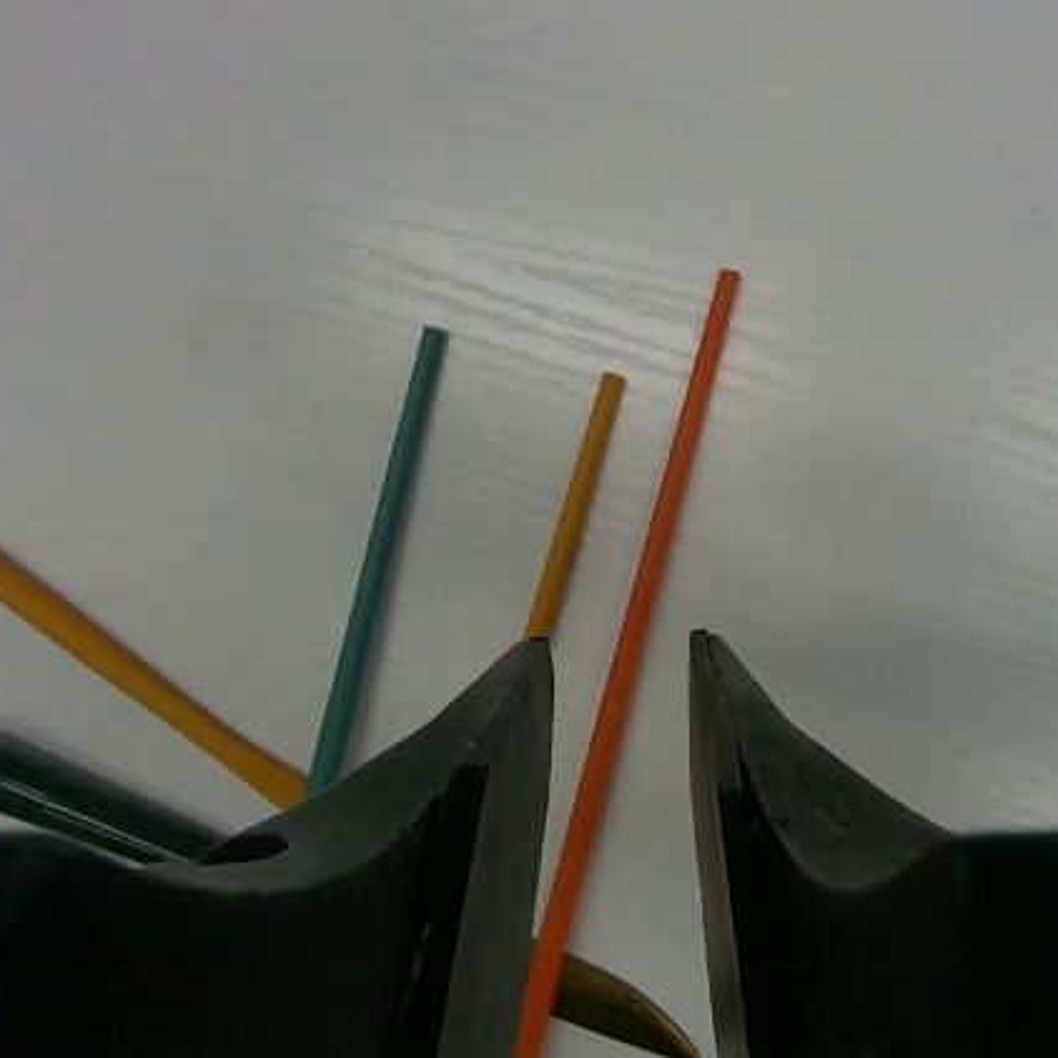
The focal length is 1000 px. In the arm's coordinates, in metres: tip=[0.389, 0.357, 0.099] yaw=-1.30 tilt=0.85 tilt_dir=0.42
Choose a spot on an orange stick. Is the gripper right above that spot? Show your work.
Orange stick: at (595, 778)
Going straight down, the gripper lands at: (681, 609)
Gap right in the image ≈ -0.020 m
Gap up in the image ≈ -0.037 m
Image right, in the arm's axes = (cos(yaw), sin(yaw)) = (cos(-1.30), sin(-1.30)) = (0.267, -0.964)
Image up, in the arm's axes = (-sin(yaw), cos(yaw)) = (0.964, 0.267)
Move = gap right × image right + gap up × image up = -0.020 × (0.267, -0.964) + (-0.037) × (0.964, 0.267) = (-0.041, 0.009) m
Goal = tip + move = (0.389, 0.357) + (-0.041, 0.009) = (0.348, 0.366) m
Distance to move = √((-0.041)² + 0.009²) = 0.042 m
Lined up (within 0.02 m)? 0.042 ≥ 0.02, so no
